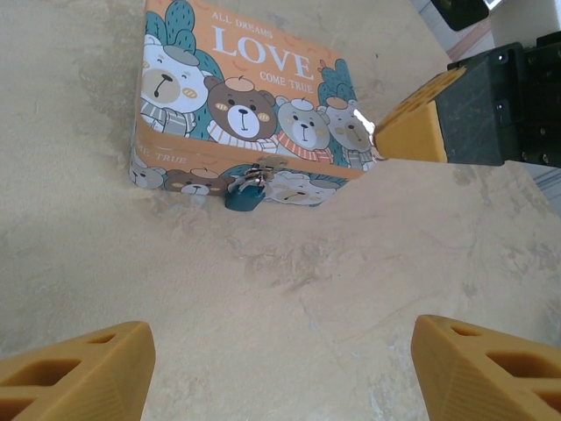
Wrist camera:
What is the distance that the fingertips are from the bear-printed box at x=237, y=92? About 0.181 meters
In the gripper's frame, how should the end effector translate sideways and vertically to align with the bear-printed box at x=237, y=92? 0.029 meters to the left / 0.041 meters up
